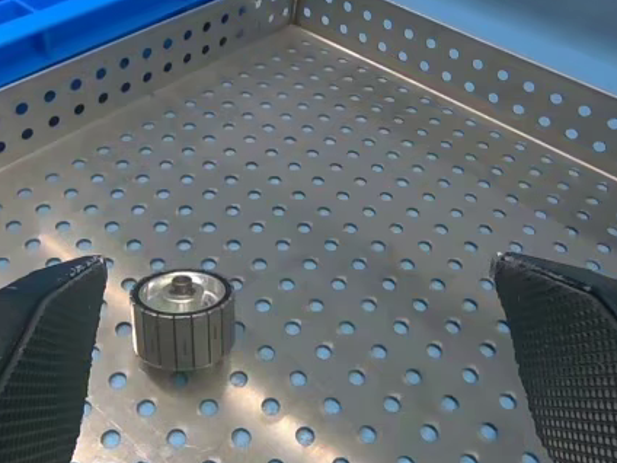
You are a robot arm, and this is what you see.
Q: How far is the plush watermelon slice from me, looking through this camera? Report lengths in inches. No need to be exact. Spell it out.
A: Not visible
Q: Depth to the roller, please. Report lengths in inches. No need to be exact. Spell it out.
A: Seven inches
